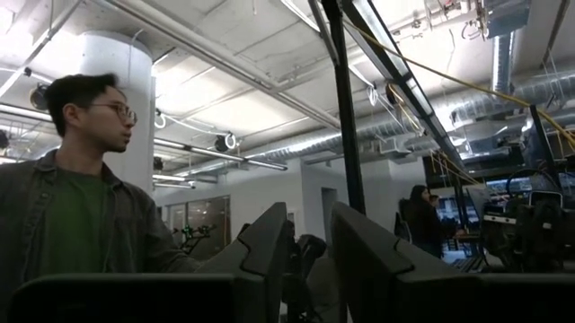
The point at (393, 132) is how far from the camera? (in feet) Round it.
Close to 16 feet.

Is the point at (375, 136) or is the point at (142, 39) the farther one from the camera?
The point at (375, 136) is the more distant one.

In this image, is the point at (35, 109) over 20 feet away from the camera? Write 1 for yes and 0 for no.
0

Estimate depth: the point at (286, 154). (in feet) Round it.
18 feet from the camera.

depth from camera for the point at (247, 93)
(in feet) Round it.
The depth is 13 feet.

